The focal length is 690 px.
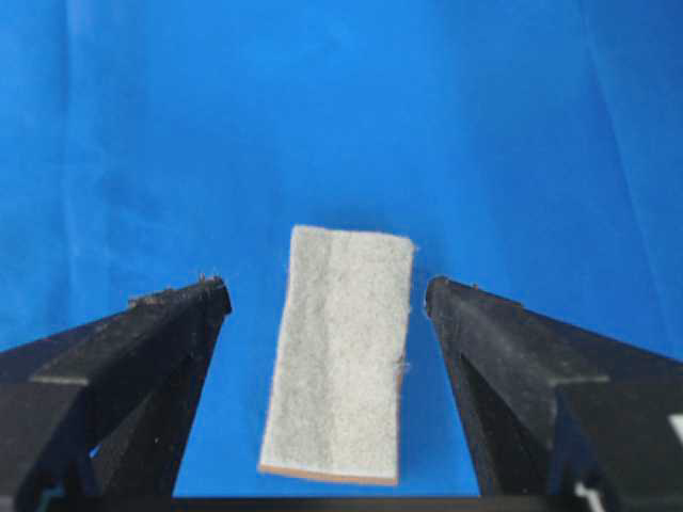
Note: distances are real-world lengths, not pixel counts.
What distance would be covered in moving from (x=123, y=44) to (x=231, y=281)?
0.512 feet

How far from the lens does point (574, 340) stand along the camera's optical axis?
99 mm

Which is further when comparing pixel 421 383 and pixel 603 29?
pixel 603 29

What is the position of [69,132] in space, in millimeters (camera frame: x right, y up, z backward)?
(-141, 71, -367)

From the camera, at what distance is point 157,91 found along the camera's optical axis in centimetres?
37.6

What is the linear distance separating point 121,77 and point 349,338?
0.654ft

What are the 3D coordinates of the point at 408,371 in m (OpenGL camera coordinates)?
(0.033, -0.049, -0.320)

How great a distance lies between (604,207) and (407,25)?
0.489 ft

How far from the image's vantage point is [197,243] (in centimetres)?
34.4

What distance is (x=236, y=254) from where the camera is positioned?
13.45 inches

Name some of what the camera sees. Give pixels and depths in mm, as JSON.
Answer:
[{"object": "sponge", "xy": [342, 352], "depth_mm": 298}]

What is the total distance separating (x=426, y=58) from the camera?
384mm

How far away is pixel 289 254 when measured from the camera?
0.341 meters

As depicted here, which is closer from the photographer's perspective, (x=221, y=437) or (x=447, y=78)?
(x=221, y=437)

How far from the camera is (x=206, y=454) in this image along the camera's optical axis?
12.12 inches

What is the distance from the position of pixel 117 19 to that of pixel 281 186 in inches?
5.61

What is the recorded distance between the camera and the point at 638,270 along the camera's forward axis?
0.339 m
